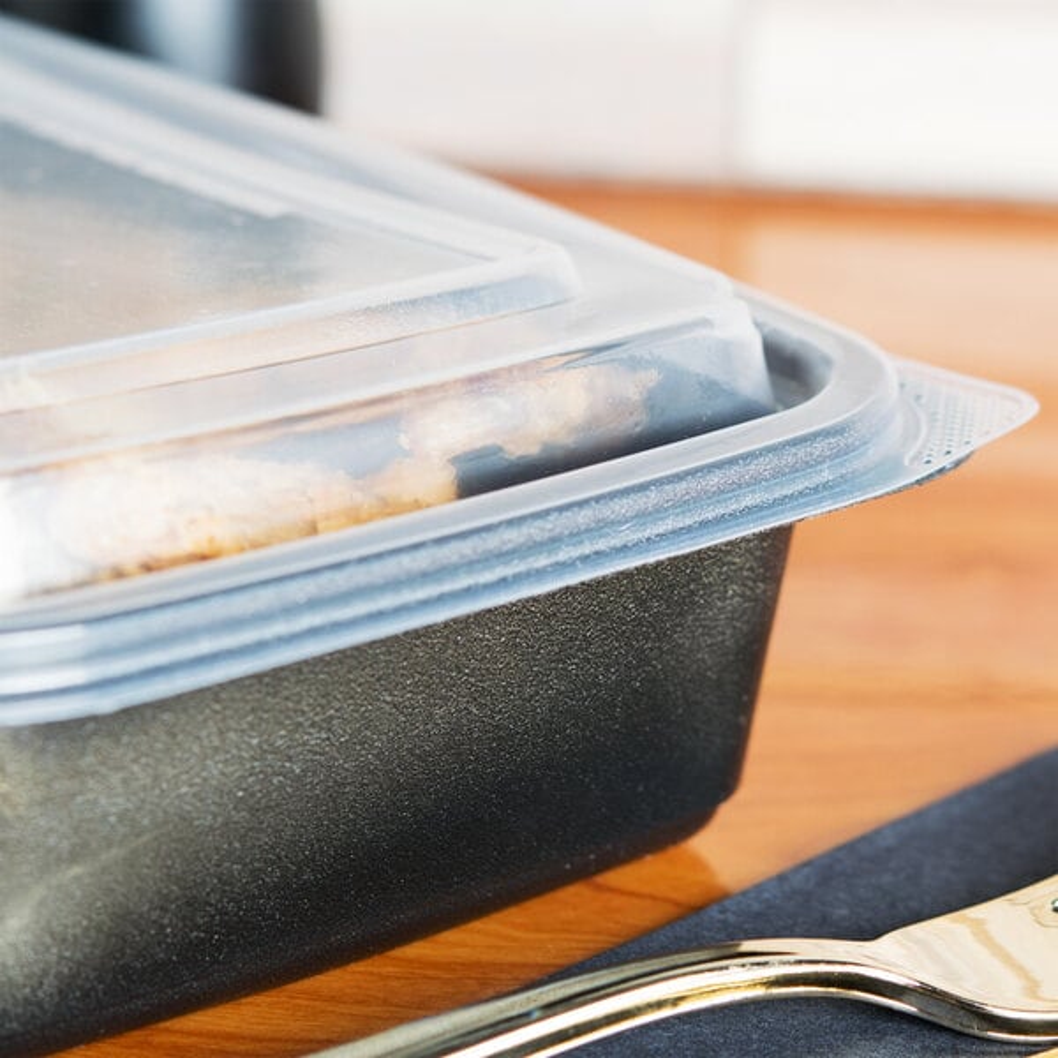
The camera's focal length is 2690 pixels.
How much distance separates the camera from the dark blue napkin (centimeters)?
~47.3 centimeters
